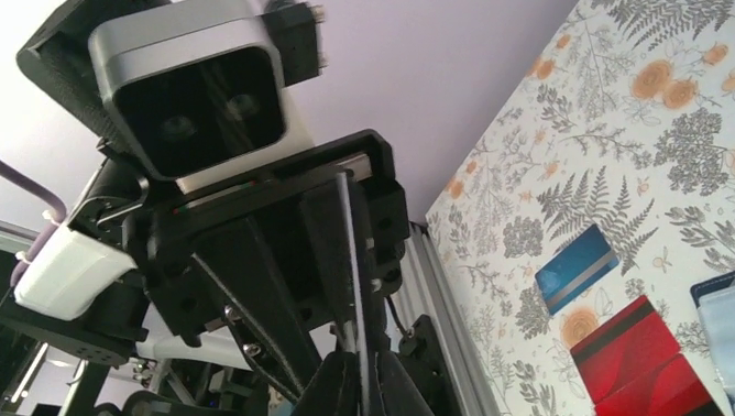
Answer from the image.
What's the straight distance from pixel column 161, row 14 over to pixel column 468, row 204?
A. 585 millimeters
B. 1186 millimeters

A

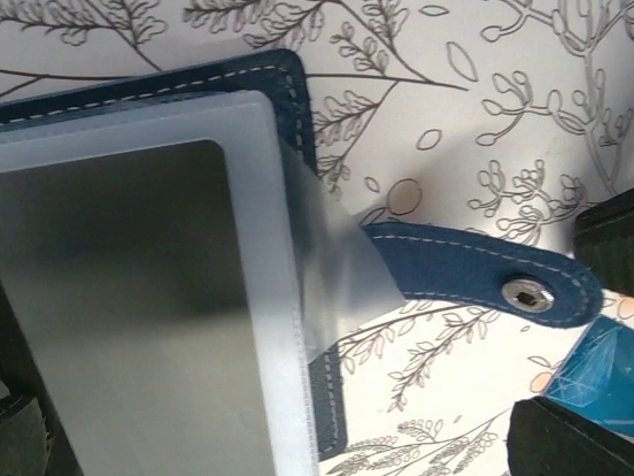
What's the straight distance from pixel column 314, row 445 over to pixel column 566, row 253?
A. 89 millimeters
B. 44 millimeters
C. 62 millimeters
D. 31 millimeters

A

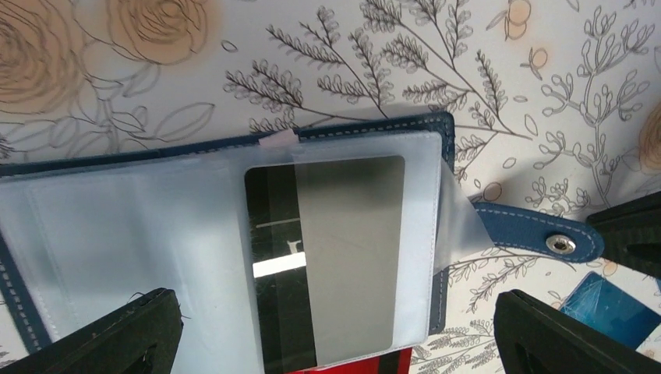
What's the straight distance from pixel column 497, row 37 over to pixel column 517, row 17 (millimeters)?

10 millimeters

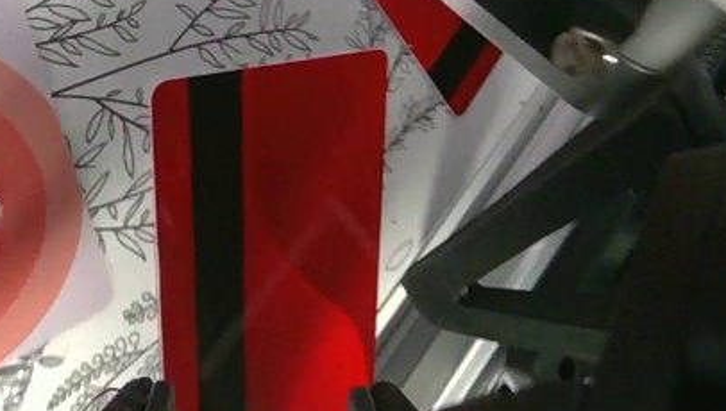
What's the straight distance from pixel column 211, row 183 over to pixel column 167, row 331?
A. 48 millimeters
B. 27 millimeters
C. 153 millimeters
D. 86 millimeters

B

